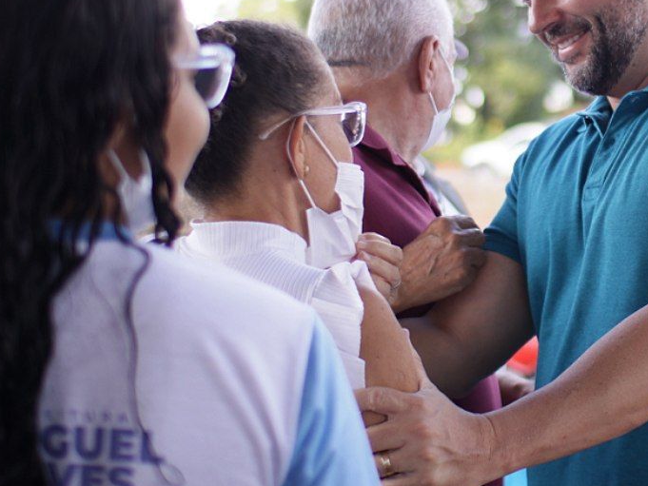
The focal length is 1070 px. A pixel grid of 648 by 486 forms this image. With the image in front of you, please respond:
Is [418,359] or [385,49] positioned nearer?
[418,359]

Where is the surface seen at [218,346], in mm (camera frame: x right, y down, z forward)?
(-100, 98, 1040)

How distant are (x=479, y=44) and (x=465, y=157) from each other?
2.71 m

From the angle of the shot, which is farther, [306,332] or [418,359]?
[418,359]

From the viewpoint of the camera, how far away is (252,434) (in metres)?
1.06

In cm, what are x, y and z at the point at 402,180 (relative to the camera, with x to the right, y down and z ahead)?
(17, -14, 234)

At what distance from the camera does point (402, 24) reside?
8.07 ft

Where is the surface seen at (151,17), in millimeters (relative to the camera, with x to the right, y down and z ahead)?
(-167, -219, 1051)

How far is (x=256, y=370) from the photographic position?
105cm

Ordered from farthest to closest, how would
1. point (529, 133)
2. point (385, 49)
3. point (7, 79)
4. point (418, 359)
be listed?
point (529, 133), point (385, 49), point (418, 359), point (7, 79)

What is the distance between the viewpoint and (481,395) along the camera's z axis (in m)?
2.36

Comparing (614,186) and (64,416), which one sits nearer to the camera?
(64,416)

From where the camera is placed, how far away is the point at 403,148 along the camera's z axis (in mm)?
2555

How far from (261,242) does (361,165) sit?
1.65ft

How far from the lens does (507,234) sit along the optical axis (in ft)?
7.91

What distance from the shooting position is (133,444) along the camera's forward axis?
1034mm

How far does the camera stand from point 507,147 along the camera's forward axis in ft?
71.8

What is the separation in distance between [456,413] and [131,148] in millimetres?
854

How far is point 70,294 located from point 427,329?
4.23ft

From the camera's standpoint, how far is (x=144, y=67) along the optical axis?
3.44 ft

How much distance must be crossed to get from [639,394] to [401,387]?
0.40 metres

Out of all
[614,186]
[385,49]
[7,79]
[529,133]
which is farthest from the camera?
[529,133]

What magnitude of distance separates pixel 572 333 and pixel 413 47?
2.60 feet
